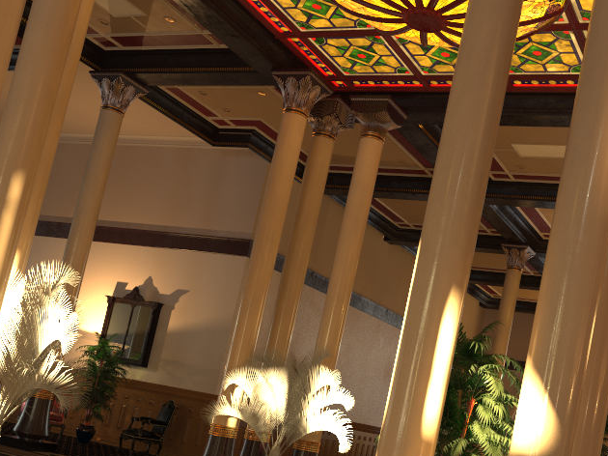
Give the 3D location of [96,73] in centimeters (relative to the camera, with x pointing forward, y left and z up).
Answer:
(1411, 319, 233)

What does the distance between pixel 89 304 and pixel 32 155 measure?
1109 centimetres

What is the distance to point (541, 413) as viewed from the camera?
14.5 feet

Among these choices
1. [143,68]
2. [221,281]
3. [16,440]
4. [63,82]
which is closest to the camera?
[63,82]

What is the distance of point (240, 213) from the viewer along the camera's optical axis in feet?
55.0

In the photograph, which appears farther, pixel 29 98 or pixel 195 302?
pixel 195 302

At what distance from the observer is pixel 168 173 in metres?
18.0

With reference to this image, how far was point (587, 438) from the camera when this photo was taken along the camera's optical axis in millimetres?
5058

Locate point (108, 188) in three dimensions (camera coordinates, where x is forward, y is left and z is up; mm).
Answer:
(18706, 4055, 759)

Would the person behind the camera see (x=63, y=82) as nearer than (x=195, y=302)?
Yes

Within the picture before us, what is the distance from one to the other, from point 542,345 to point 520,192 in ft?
36.9

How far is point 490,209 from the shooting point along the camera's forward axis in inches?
646

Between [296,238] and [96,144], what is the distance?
3673 mm

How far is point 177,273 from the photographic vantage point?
17.1m

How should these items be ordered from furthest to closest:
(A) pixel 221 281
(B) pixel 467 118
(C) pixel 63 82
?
(A) pixel 221 281 → (C) pixel 63 82 → (B) pixel 467 118

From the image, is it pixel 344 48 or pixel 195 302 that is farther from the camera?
pixel 195 302

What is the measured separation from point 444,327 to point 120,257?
1382 centimetres

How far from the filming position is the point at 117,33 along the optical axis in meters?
13.3

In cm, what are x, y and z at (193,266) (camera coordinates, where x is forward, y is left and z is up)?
(1696, 212, -78)

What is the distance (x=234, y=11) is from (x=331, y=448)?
1154cm

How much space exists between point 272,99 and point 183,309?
4738 millimetres

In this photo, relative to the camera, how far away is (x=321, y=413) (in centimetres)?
1092

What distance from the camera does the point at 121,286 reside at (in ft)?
58.2
